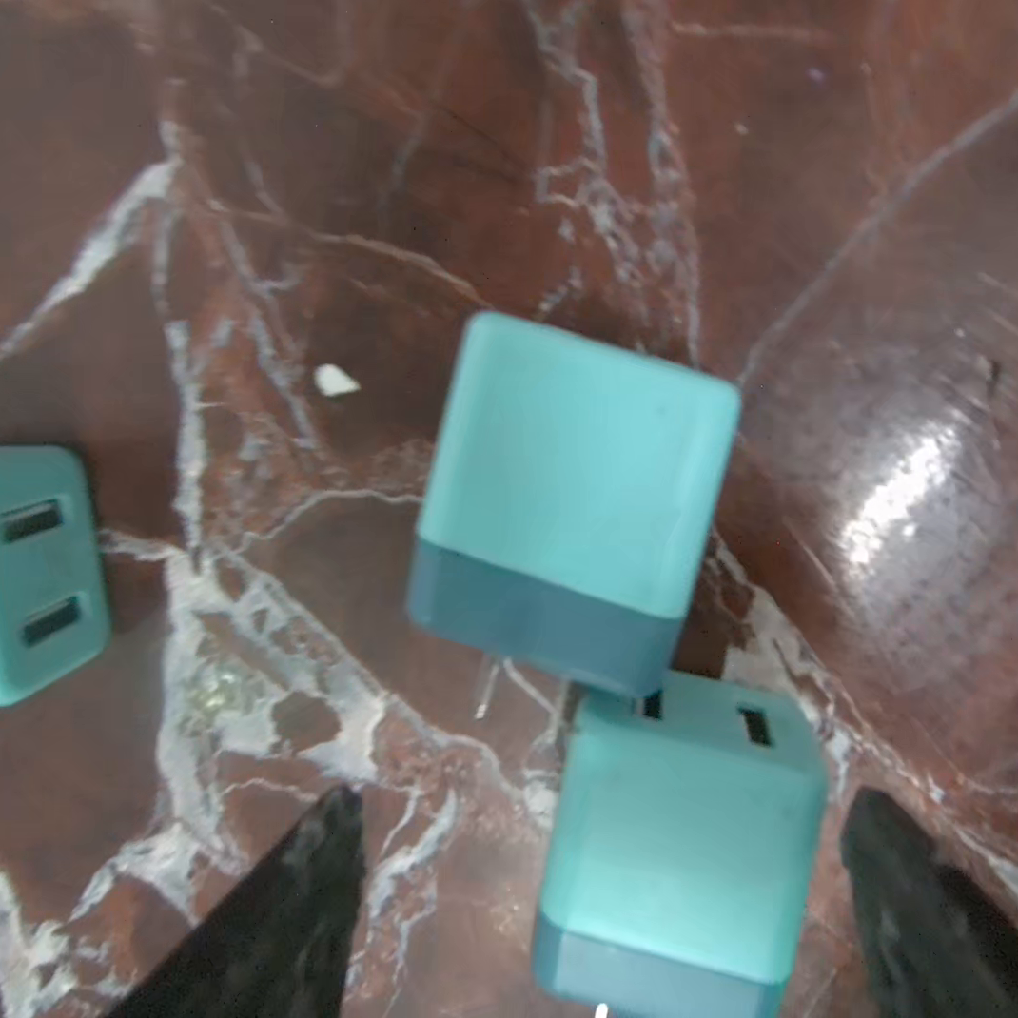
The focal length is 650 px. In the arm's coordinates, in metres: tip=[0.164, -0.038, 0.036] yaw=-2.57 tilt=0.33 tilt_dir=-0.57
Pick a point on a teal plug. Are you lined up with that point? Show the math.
Teal plug: at (680, 845)
Where the gripper would land: (595, 782)
Gap right in the image ~ 0.014 m
Gap up in the image ~ -0.010 m
Image right, in the arm's axes = (cos(yaw), sin(yaw)) = (cos(-2.57), sin(-2.57)) = (-0.841, -0.541)
Image up, in the arm's axes = (-sin(yaw), cos(yaw)) = (0.541, -0.841)
Move = gap right * image right + gap up * image up = 0.014 * (-0.841, -0.541) + (-0.010) * (0.541, -0.841) = (-0.017, 0.001) m
Goal = tip + move = (0.164, -0.038) + (-0.017, 0.001) = (0.147, -0.037) m
Length of the move = sqrt((-0.017)**2 + 0.001**2) = 0.017 m
Lined up (within 0.02 m)? 0.017 < 0.02, so yes
